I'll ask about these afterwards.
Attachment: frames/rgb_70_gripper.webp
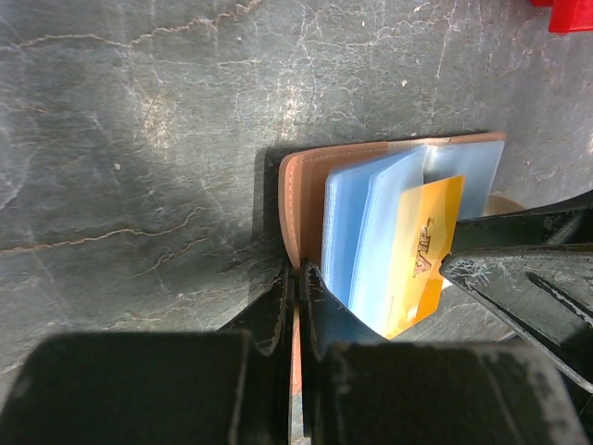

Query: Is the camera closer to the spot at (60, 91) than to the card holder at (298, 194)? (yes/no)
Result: yes
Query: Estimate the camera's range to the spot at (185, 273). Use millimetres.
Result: approx. 125 mm
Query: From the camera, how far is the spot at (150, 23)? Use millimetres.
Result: approx. 91 mm
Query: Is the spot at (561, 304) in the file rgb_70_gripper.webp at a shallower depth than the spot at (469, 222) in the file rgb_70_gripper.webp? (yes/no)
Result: yes
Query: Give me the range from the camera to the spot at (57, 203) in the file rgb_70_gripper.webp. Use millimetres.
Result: approx. 94 mm
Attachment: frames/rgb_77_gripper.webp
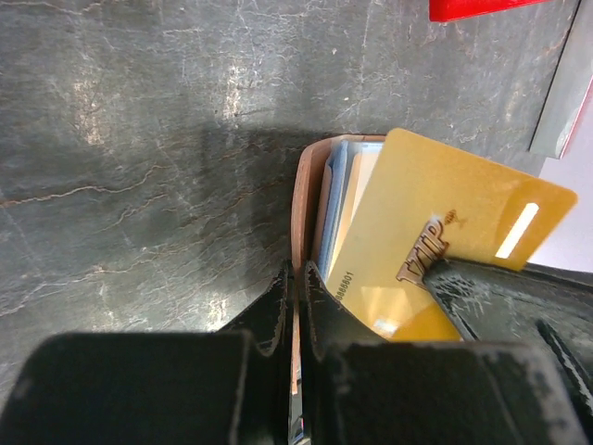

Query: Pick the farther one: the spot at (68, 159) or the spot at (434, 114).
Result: the spot at (434, 114)
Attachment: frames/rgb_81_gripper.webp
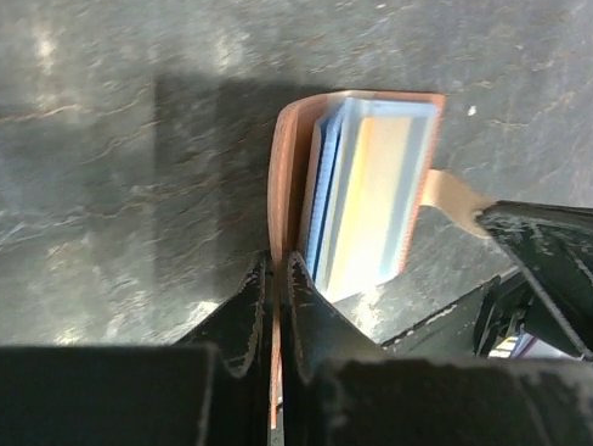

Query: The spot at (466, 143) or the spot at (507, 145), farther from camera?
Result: the spot at (507, 145)
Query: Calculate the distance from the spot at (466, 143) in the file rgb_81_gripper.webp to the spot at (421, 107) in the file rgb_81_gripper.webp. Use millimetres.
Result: approx. 77 mm
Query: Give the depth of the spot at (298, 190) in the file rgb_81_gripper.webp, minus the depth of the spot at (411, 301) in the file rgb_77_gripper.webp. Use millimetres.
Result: 54 mm
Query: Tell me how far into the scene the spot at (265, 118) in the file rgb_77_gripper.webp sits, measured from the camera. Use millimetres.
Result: approx. 158 mm
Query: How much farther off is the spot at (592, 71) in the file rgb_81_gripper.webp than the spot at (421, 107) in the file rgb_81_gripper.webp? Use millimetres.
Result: approx. 173 mm
